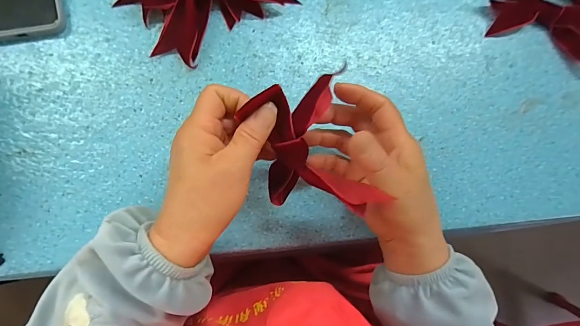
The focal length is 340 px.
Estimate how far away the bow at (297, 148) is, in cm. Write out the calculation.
Endpoints: (318, 78), (362, 214)
Physical size ~ 11.4 cm
Size in pixels = sqrt((362 - 318)**2 + (214 - 78)**2) = 143 px
Distance = focal length * physical size / size in pixels = 340 * 11.4 / 143 = 27.1 cm
